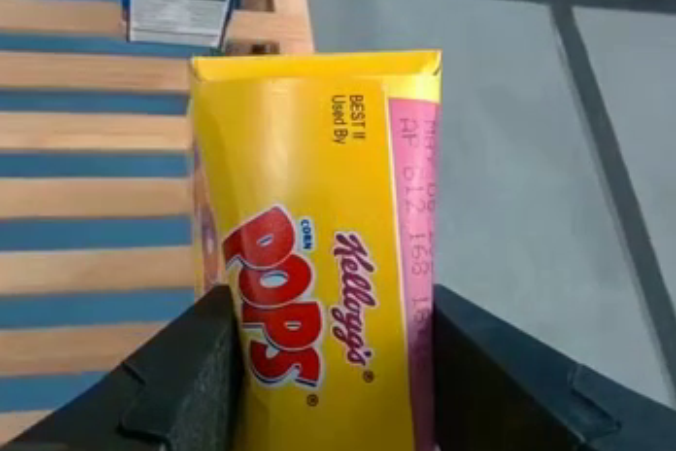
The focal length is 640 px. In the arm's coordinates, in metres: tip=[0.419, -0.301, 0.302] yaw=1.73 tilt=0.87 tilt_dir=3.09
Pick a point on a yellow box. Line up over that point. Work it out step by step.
Yellow box: pixel (315, 273)
Going straight down, the gripper lands at: (344, 321)
Offset right in the image: about -0.011 m
Offset up in the image: about 0.001 m
Image right, in the arm's axes = (cos(yaw), sin(yaw)) = (cos(1.73), sin(1.73)) = (-0.159, 0.987)
Image up, in the arm's axes = (-sin(yaw), cos(yaw)) = (-0.987, -0.159)
Move = offset right * image right + offset up * image up = -0.011 * (-0.159, 0.987) + 0.001 * (-0.987, -0.159) = (0.001, -0.011) m
Goal = tip + move = (0.419, -0.301) + (0.001, -0.011) = (0.420, -0.312) m
Distance to move = sqrt(0.001^2 + (-0.011)^2) = 0.011 m
Already lined up (within 0.02 m)? 0.011 < 0.02, so yes
